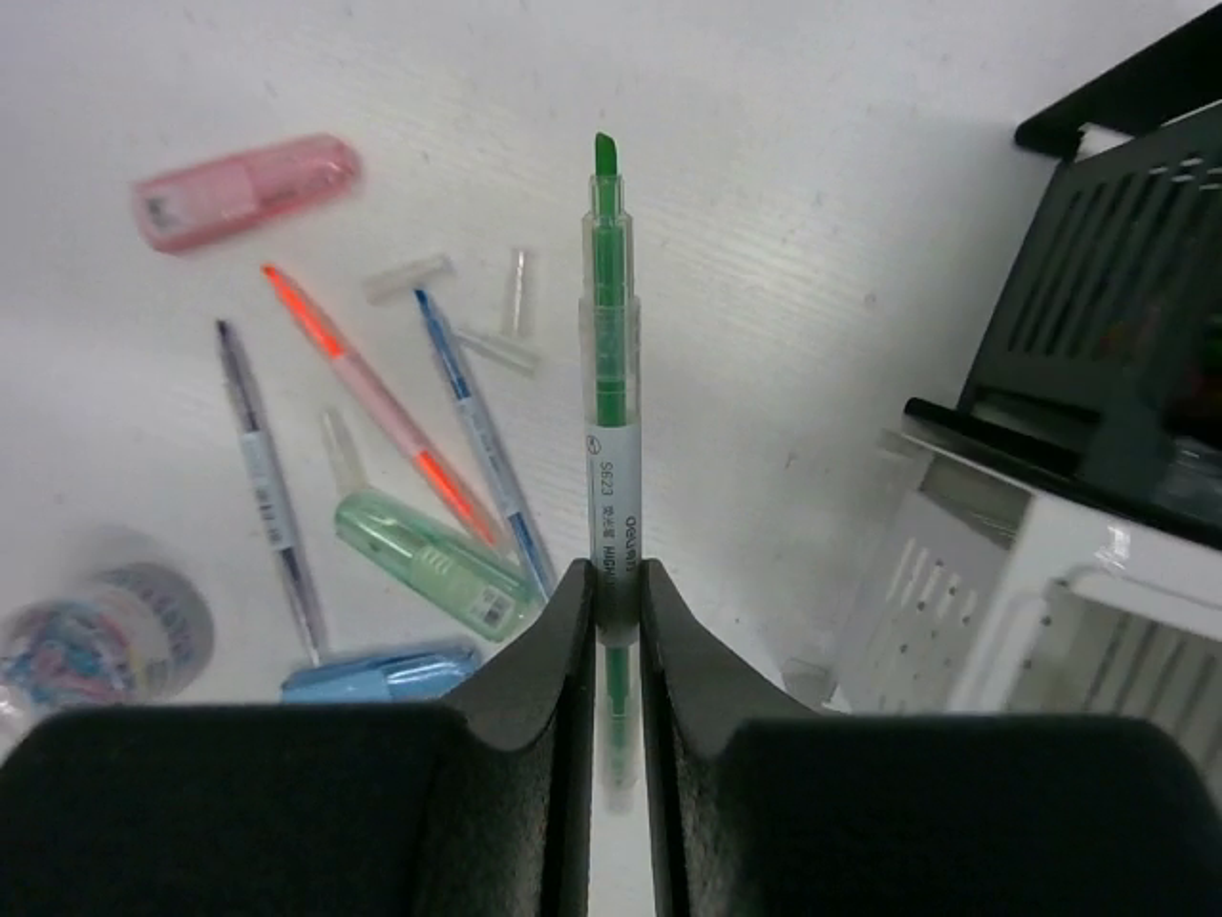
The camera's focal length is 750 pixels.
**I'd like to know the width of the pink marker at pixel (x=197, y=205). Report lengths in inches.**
Around 1.0 in

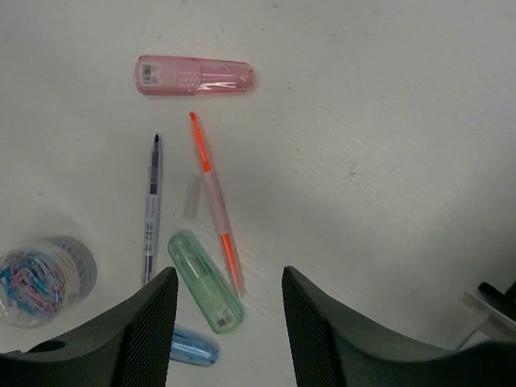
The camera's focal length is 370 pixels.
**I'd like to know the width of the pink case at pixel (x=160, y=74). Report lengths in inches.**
Around 1.0 in

